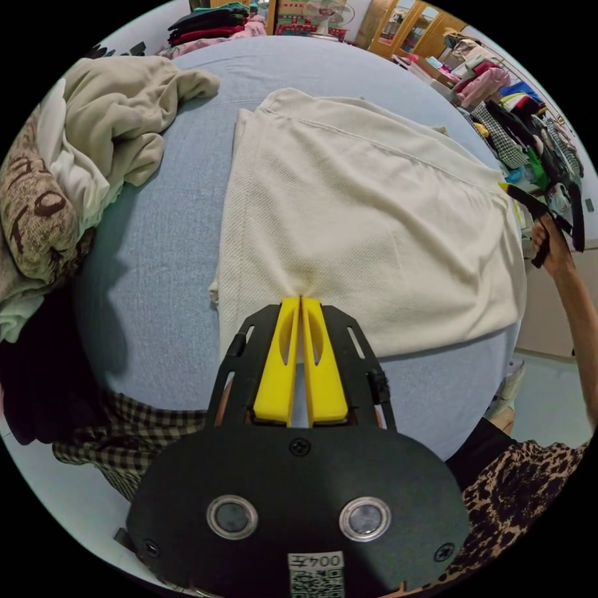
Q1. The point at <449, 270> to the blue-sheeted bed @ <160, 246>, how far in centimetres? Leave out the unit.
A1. 37.0

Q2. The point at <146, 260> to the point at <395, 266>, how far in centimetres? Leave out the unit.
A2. 29.4

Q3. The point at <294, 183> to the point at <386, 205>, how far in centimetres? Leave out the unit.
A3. 11.1

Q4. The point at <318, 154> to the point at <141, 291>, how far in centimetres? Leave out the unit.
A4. 27.3

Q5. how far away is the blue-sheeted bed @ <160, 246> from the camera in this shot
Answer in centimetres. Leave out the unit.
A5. 17.8

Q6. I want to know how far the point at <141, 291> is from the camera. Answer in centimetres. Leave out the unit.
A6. 17.5

